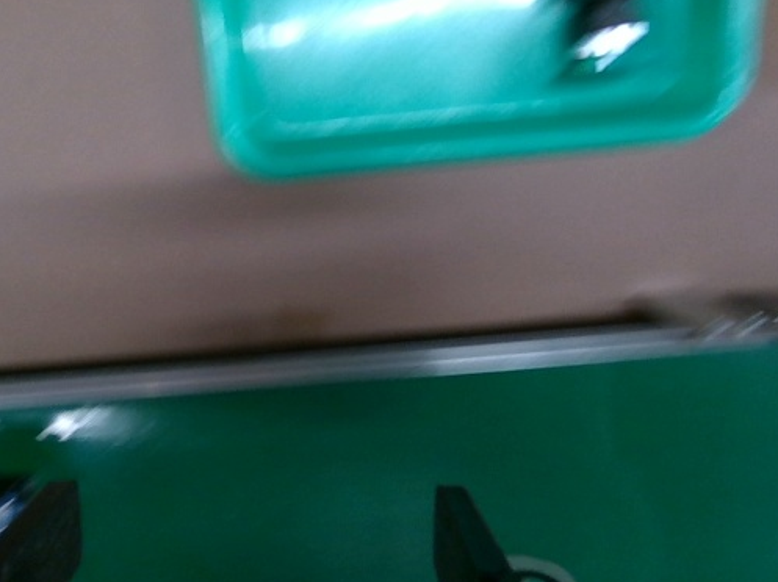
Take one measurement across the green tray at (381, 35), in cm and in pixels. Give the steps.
Actual size ≈ 26.2 cm
Opposite edges: (202, 40), (758, 40)
Apparent size = 758 - 202 = 556 px
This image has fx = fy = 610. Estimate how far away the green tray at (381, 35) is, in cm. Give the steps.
Depth = focal length * actual size / apparent size = 610 * 26.2 / 556 = 28.7 cm
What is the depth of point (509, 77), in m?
0.31
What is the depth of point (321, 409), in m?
0.29
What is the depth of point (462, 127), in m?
0.30
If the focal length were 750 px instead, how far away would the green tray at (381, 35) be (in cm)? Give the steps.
Depth = focal length * actual size / apparent size = 750 * 26.2 / 556 = 35.3 cm
